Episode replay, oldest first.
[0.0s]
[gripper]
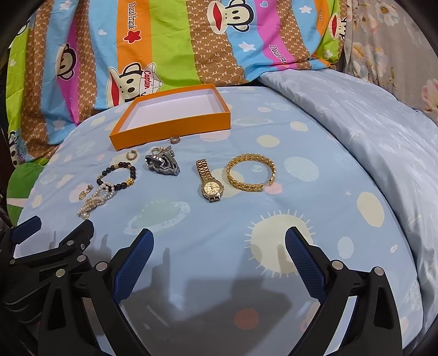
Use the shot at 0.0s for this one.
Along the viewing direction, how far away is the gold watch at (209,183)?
Roughly 0.183 m
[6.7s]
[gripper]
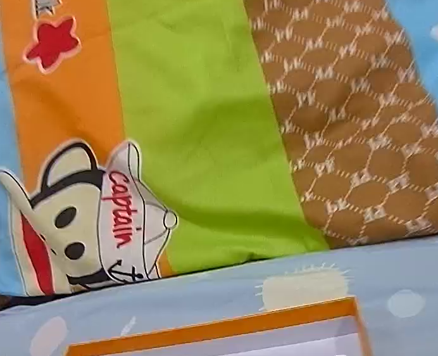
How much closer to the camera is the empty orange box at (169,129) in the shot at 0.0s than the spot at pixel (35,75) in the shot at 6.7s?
0.158 m
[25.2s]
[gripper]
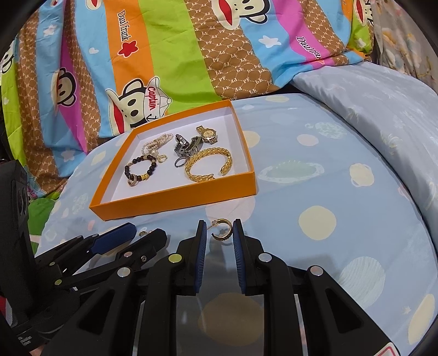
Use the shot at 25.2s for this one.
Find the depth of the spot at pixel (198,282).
Roughly 0.070 m
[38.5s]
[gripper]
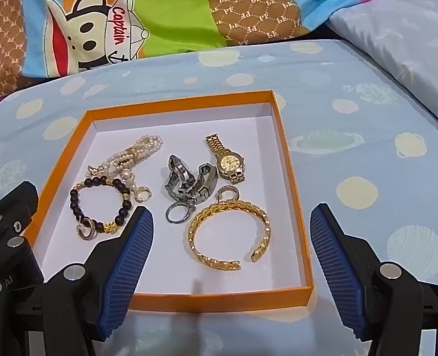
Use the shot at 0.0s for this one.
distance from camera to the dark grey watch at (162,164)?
Roughly 0.207 m
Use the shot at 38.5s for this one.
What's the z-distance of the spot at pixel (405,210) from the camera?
Roughly 0.208 m
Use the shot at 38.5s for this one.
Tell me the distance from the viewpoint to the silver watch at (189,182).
Roughly 0.251 m
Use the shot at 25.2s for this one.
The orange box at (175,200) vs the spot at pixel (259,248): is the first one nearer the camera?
No
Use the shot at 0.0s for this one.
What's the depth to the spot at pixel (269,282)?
Roughly 0.119 m
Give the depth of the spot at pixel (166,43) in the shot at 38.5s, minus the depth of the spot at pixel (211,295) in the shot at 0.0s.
0.380 m
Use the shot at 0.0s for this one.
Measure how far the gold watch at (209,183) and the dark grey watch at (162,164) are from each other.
Roughly 0.070 m
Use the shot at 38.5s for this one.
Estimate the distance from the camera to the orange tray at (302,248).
Roughly 0.199 m
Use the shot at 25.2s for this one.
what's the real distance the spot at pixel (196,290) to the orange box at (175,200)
Roughly 0.110 m
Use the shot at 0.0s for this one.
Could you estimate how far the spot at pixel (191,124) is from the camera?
Roughly 0.253 m
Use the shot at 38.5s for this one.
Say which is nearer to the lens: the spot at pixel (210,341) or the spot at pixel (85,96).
The spot at pixel (210,341)
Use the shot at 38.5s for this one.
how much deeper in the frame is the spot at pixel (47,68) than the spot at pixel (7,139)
Roughly 0.145 m
